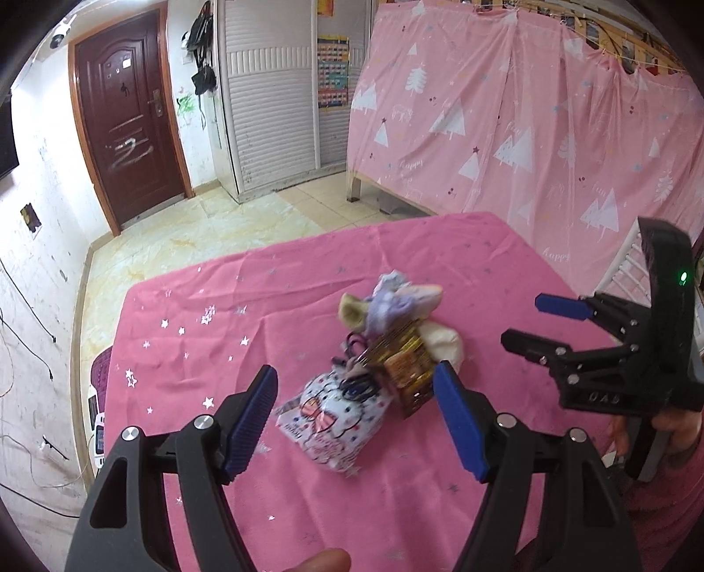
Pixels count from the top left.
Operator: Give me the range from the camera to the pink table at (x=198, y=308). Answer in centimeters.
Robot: 25.7 centimeters
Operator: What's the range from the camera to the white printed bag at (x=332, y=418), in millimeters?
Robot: 163 millimeters
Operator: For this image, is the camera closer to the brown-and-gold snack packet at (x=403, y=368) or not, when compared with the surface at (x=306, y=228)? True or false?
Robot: true
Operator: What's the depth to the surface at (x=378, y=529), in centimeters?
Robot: 13.1 centimeters
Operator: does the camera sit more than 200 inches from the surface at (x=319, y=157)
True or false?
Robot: false
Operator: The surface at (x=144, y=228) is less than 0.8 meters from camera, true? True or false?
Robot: false
